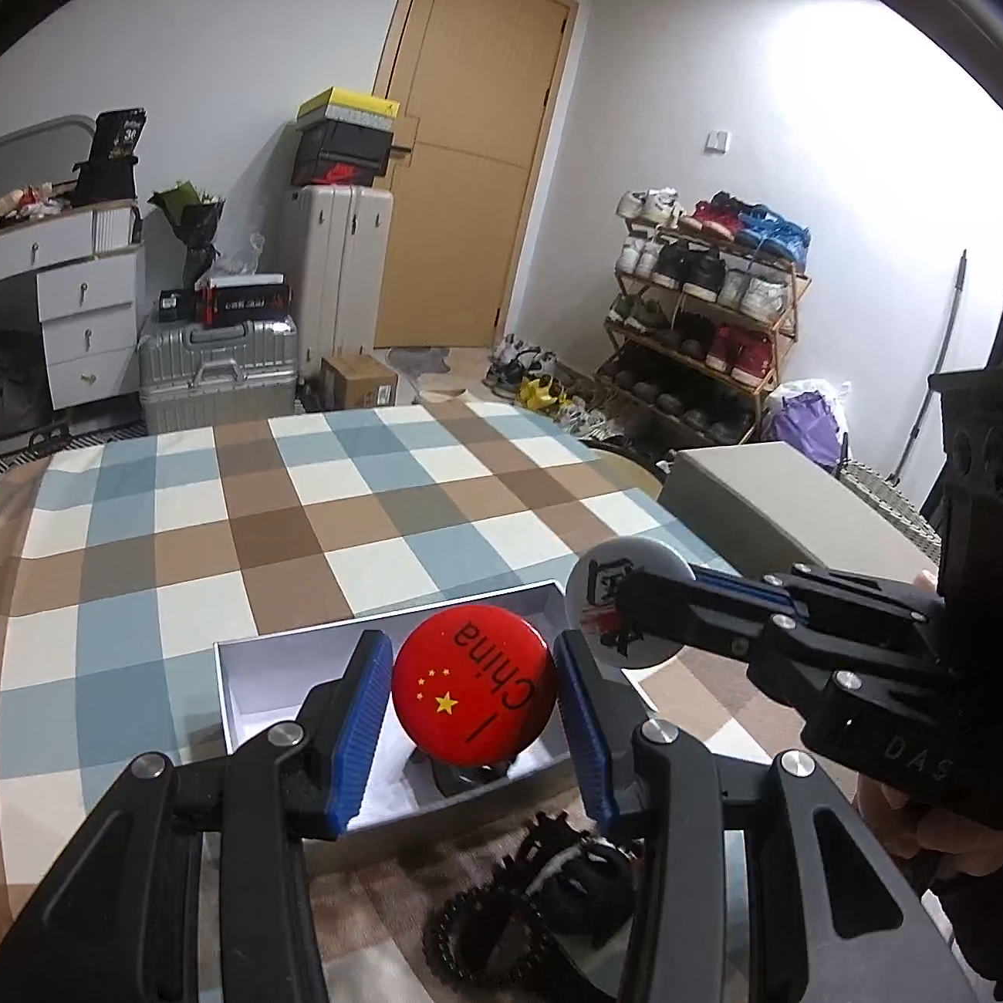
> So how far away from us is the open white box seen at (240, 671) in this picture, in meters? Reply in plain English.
In camera coordinates, the open white box seen at (240, 671) has a depth of 0.199 meters.
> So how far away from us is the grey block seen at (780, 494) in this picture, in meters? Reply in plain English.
In camera coordinates, the grey block seen at (780, 494) has a depth of 0.484 meters.
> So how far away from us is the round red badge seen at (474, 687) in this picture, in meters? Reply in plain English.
In camera coordinates, the round red badge seen at (474, 687) has a depth of 0.112 meters.
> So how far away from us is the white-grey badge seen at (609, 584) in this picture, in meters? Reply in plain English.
In camera coordinates, the white-grey badge seen at (609, 584) has a depth of 0.146 meters.
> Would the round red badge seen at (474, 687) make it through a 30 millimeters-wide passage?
No.
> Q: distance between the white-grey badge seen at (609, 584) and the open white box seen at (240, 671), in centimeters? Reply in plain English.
The actual distance between the white-grey badge seen at (609, 584) and the open white box seen at (240, 671) is close to 17.0 centimeters.
